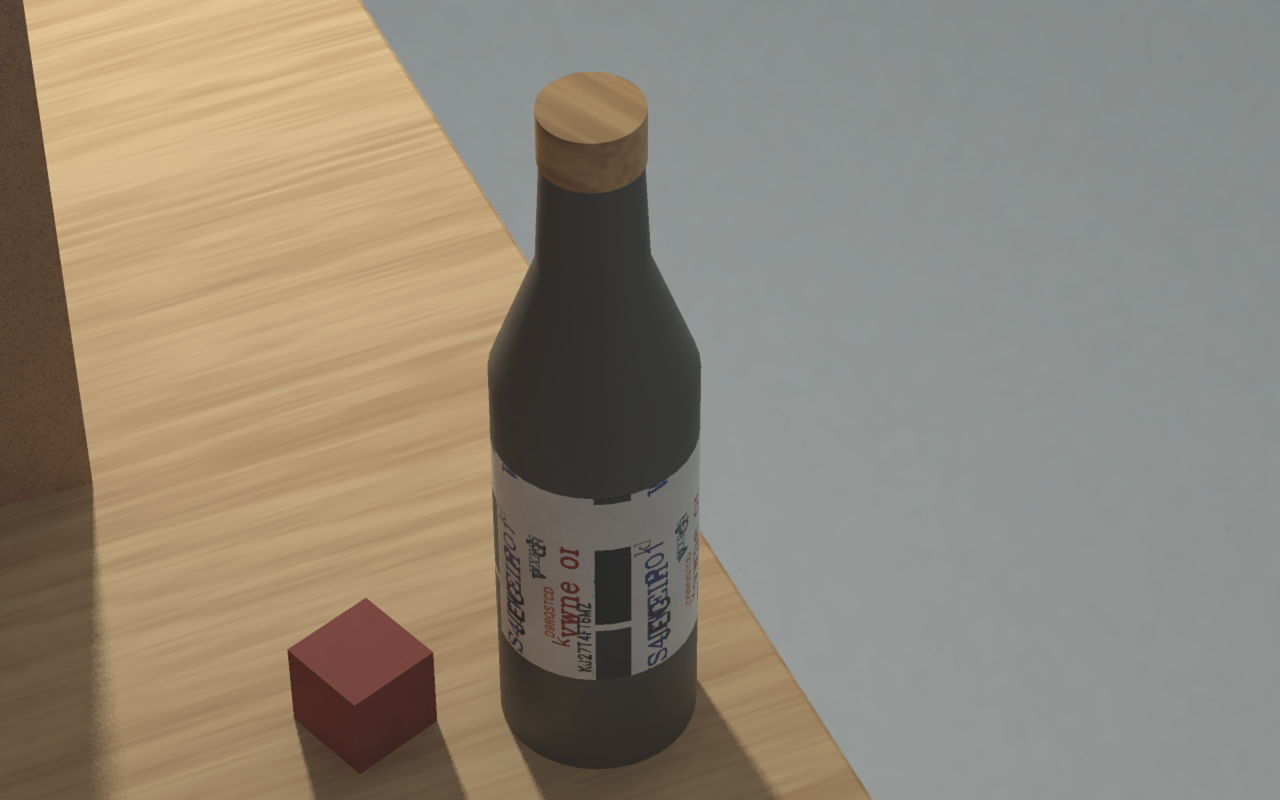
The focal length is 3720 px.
What gripper opening do I need for the bottle @ [595, 452]? Answer in centimetres. Return JSON.
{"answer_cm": 5.8}

How distant is the bottle @ [595, 452] from the block @ [362, 685]? Answer in centimetres. Return JSON.
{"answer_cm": 12.4}

Depth estimate for the bottle @ [595, 452], please. Answer in centimetres. Return JSON.
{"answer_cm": 102.4}

